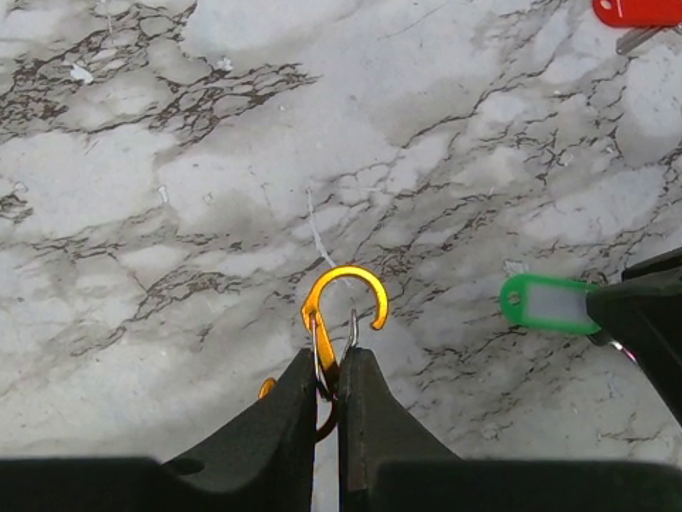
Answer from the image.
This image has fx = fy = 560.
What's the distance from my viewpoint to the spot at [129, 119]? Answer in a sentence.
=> The distance between the camera and the spot at [129, 119] comes out to 224 millimeters.
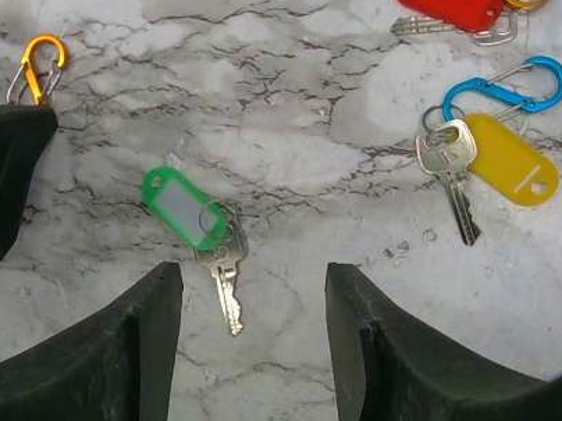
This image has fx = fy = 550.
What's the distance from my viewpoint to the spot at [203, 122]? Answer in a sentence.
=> The distance between the camera and the spot at [203, 122] comes out to 257 millimeters.
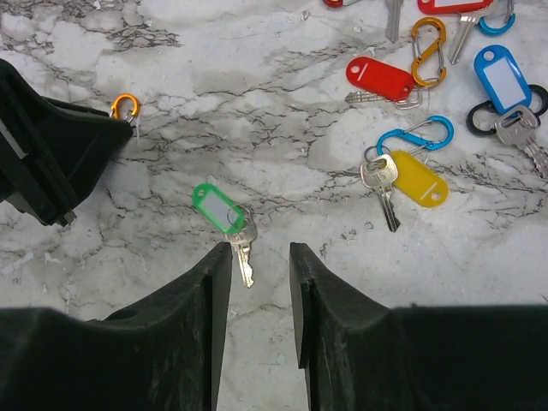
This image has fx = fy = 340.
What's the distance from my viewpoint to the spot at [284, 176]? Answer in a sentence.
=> The distance between the camera and the spot at [284, 176] comes out to 250 millimeters.
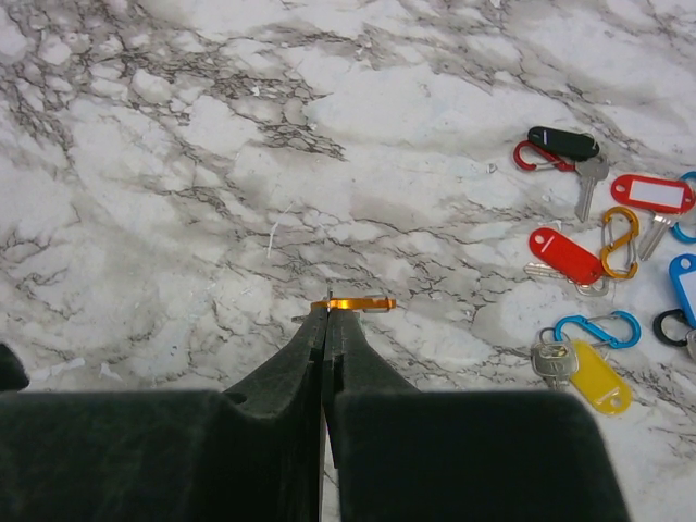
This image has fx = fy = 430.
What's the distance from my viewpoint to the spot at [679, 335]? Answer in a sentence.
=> The distance between the camera and the spot at [679, 335] comes out to 258 millimeters.
